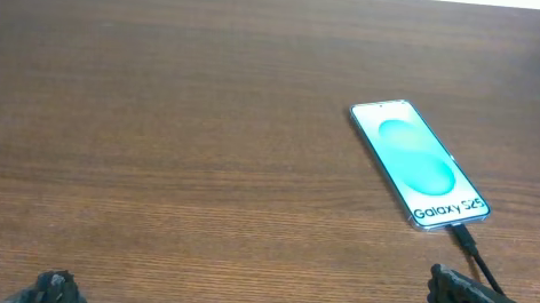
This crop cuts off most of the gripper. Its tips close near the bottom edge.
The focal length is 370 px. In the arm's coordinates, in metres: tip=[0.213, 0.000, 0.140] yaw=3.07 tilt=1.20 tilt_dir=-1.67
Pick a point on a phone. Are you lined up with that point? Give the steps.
Phone: at (442, 199)
Where the gripper would land, going straight down: below the picture
Gap right in the picture ≈ 0.166 m
Gap up in the picture ≈ 0.147 m
Picture right, in the arm's axes = (cos(yaw), sin(yaw)) = (cos(3.07), sin(3.07)) = (-0.997, 0.072)
Picture up, in the arm's axes = (-sin(yaw), cos(yaw)) = (-0.072, -0.997)
Move = gap right * picture right + gap up * picture up = 0.166 * (-0.997, 0.072) + 0.147 * (-0.072, -0.997) = (-0.176, -0.135) m
New position = tip + move = (0.213, 0.000) + (-0.176, -0.135) = (0.037, -0.135) m
Distance to move = sqrt((-0.176)^2 + (-0.135)^2) = 0.222 m
Lined up (within 0.02 m)? 0.222 >= 0.02, so no
